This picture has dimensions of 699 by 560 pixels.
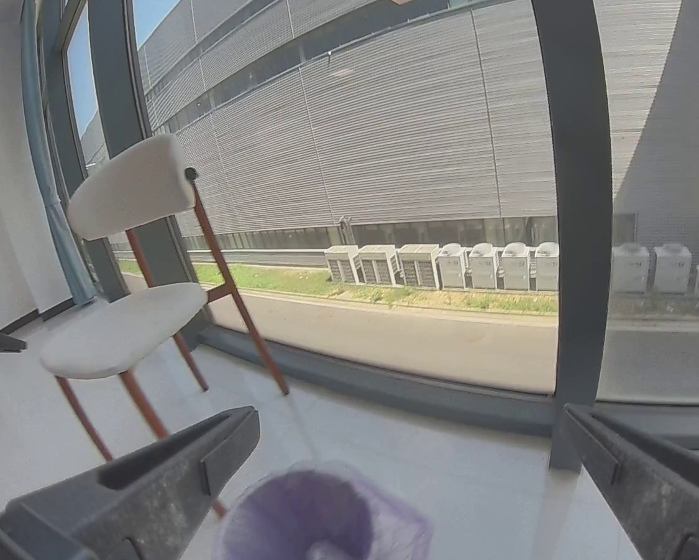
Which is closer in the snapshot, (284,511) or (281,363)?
(284,511)

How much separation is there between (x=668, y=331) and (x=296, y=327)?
0.983 metres

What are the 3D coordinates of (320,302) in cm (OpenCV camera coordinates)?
(-8.3, 6.2, 91.4)

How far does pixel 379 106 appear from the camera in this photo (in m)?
0.542

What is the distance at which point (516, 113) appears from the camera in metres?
0.414

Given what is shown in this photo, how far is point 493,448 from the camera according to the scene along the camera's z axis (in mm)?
595

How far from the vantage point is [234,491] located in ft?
2.275

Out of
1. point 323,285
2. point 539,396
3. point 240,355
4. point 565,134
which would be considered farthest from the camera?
point 240,355

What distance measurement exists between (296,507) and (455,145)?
623mm

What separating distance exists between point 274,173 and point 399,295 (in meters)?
0.440

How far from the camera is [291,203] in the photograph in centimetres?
80.7

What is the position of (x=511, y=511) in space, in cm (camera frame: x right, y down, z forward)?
(27.1, 42.8, 46.5)

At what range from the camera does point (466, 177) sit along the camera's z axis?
0.508 metres

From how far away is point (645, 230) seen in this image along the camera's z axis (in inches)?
13.97

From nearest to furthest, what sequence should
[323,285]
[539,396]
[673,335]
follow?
[673,335] → [539,396] → [323,285]

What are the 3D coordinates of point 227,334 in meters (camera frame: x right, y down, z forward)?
(-0.510, 0.227, 1.330)

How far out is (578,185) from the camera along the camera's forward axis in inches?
11.30

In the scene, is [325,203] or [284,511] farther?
[325,203]

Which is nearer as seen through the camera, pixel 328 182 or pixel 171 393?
pixel 328 182

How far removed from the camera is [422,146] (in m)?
0.531

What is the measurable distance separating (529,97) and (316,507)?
2.245 feet

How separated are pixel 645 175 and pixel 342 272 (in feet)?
2.180

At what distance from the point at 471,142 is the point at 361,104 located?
8.97 inches
